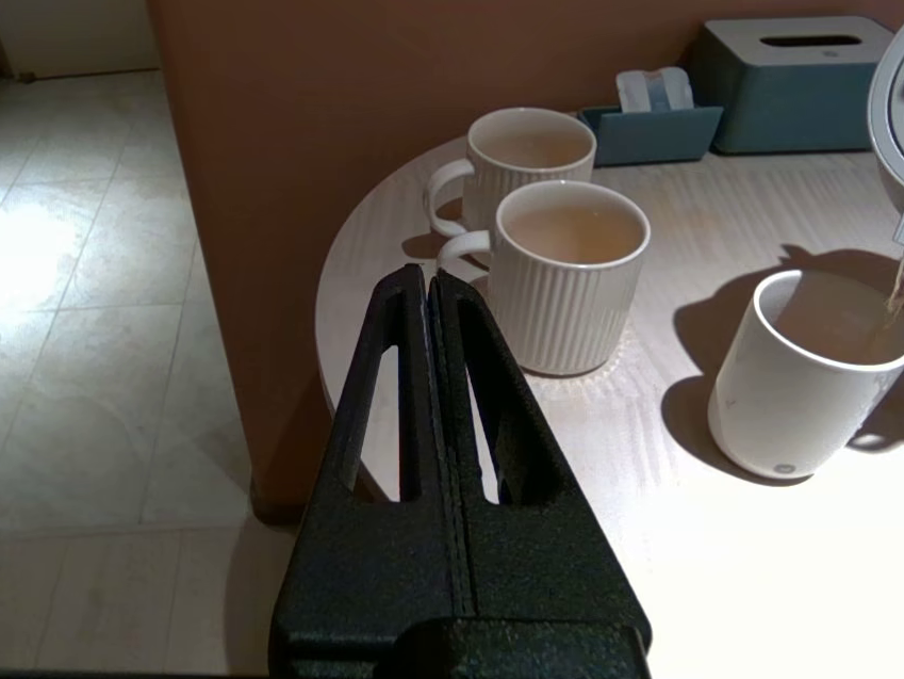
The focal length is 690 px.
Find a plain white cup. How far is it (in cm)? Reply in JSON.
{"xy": [804, 375], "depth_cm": 33.2}
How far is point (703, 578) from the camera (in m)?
0.349
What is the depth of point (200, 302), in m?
1.555
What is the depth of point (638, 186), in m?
0.626
